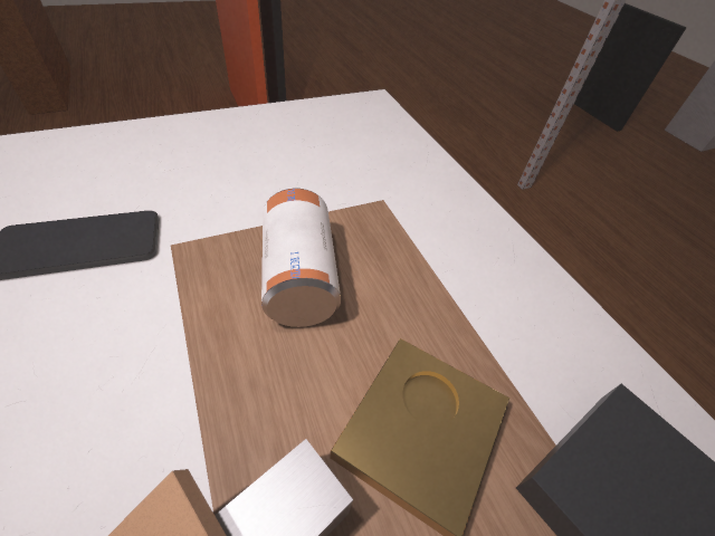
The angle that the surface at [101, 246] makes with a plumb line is 90°.
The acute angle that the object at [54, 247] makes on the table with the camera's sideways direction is 16°.
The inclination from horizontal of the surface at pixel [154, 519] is 26°.
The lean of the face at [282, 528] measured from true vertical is 90°.
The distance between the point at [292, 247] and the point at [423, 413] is 16.8 centimetres.
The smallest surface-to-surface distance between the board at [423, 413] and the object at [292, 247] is 5.8 centimetres.
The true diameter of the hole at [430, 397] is 4.4 centimetres.
